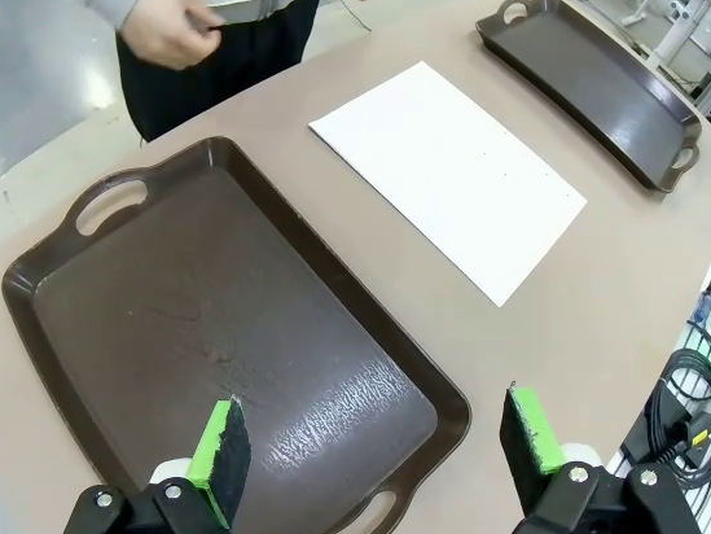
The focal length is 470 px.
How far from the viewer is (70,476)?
33.2cm

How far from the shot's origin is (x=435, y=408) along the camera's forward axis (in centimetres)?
40.8

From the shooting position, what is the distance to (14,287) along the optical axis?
0.37m

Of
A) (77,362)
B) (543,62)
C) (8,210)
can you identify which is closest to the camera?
(77,362)

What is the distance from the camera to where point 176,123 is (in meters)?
0.77

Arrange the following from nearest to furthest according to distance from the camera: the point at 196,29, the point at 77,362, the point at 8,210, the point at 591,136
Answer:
the point at 77,362
the point at 196,29
the point at 591,136
the point at 8,210

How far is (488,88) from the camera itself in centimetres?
61.0

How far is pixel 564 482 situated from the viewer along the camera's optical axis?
8.5 centimetres

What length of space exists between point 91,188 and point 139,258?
0.09 meters

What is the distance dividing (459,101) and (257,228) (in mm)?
326

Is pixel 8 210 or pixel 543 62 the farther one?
pixel 8 210

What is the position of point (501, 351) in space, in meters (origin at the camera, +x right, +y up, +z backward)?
(0.146, -0.085, -0.448)

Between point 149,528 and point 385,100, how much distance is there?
55.5cm

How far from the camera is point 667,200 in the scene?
1.936ft

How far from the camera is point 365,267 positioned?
18.20 inches

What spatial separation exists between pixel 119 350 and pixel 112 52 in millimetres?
1879

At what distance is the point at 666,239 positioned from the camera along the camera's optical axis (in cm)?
55.7

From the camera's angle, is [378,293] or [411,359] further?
[378,293]

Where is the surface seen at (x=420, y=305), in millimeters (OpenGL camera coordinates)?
(63, -37, -455)

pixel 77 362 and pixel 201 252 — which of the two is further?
pixel 201 252

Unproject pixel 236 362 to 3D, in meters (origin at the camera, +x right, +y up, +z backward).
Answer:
(-0.105, -0.084, -0.398)

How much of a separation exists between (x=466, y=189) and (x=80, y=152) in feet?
5.01

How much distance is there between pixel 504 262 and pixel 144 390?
15.12 inches
